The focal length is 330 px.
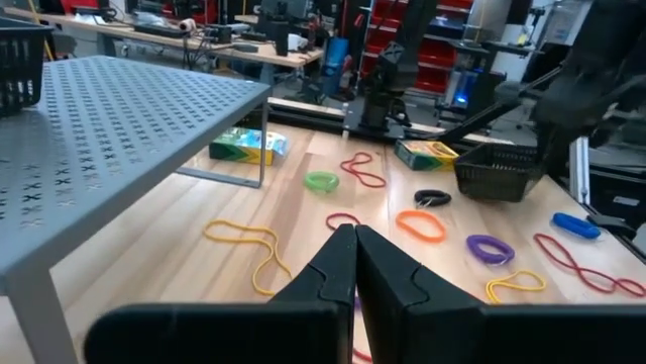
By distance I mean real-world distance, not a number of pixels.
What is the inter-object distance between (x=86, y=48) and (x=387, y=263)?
353.0 centimetres

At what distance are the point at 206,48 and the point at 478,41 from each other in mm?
3057

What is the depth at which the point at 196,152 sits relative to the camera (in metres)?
0.229

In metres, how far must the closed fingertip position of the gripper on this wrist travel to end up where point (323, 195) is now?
0.342

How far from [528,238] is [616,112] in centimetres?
17.8

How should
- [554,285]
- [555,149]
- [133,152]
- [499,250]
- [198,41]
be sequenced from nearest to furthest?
[133,152] < [554,285] < [499,250] < [555,149] < [198,41]

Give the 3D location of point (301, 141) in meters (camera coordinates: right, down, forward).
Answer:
(-0.046, -0.082, 0.614)

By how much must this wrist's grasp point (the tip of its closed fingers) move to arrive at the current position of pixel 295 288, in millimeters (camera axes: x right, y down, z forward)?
(-16, 1, -45)

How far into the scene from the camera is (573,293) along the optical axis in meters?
0.346

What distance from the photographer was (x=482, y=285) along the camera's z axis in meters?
0.336

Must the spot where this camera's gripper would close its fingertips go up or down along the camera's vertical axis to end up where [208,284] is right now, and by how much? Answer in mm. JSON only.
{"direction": "down", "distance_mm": 69}

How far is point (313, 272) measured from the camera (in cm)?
7.2

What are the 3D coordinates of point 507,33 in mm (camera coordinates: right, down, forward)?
(1942, -1615, 3465)

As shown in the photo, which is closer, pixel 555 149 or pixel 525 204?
pixel 555 149

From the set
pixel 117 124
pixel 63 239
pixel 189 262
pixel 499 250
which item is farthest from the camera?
pixel 499 250

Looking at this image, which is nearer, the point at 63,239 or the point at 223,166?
the point at 63,239

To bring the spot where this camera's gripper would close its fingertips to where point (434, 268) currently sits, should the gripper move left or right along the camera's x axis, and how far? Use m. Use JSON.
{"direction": "right", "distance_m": 0.106}

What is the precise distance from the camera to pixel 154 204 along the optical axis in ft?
1.243

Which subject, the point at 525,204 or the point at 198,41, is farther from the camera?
the point at 198,41

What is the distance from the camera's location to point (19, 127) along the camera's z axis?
0.658 feet

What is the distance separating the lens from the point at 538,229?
1.492 ft

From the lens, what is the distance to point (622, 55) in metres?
0.355

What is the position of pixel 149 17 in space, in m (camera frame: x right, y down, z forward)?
(-1.194, -1.135, 2.198)

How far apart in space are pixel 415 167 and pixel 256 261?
1.140ft

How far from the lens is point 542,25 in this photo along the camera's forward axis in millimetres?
3394

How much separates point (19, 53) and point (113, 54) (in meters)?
2.607

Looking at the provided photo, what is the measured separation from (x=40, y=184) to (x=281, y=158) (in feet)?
1.281
